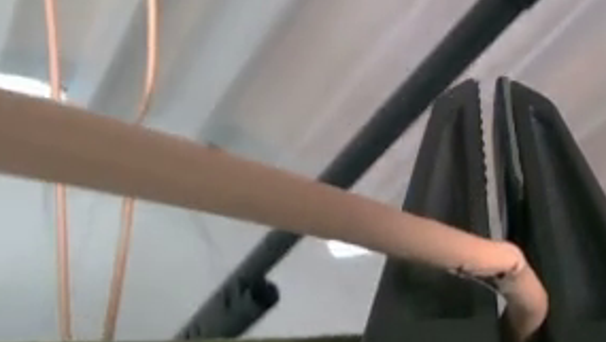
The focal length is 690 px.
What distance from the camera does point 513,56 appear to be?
46.35 inches

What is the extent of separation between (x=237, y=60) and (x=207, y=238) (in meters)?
0.397

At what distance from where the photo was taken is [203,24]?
4.014 feet

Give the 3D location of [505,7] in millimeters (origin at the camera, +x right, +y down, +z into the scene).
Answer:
(102, -83, 336)

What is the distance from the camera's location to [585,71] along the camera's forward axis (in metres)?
1.188

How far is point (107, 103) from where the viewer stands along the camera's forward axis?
132.3 centimetres

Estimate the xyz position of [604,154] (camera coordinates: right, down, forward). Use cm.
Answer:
(62.1, -3.2, 134.2)

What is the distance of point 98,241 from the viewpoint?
1.338 m

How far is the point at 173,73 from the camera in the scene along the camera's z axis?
131.1 centimetres

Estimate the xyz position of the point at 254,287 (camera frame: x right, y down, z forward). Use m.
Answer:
(-0.034, 0.087, 0.539)

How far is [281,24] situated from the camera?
1.165 meters

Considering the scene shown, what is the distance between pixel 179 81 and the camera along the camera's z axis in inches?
51.93

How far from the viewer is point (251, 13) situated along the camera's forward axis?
115.7 cm
